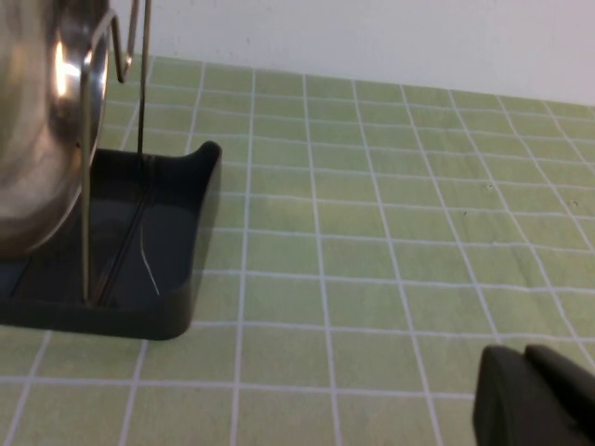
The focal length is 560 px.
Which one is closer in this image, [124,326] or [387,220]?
[124,326]

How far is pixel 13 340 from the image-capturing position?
0.299m

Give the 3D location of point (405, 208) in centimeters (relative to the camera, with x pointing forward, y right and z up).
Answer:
(44.1, 8.6, 2.1)

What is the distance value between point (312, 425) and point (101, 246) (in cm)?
17.4

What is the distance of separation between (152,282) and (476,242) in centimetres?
23.7

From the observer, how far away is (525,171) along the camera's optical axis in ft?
1.673

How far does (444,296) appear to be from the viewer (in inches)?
14.72

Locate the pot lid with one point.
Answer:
(36, 129)

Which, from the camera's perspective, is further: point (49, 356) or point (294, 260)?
point (294, 260)

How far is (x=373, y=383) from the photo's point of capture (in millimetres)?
315

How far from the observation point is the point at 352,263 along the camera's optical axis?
38.5cm

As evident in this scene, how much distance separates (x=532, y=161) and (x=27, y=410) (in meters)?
0.455

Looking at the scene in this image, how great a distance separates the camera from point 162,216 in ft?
1.276

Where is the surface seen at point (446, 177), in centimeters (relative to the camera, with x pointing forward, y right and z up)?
(48.3, 12.9, 4.9)

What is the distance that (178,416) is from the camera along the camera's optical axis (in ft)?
0.925

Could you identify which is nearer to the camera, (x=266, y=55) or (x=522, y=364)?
(x=522, y=364)

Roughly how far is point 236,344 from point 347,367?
64mm

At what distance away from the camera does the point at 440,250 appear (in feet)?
1.342
